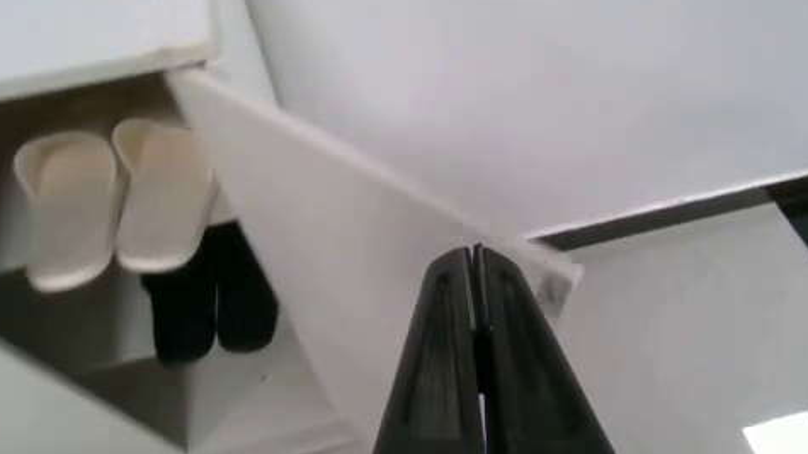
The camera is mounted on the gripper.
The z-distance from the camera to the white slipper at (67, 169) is 555 mm.
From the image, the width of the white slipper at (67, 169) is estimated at 83 mm.
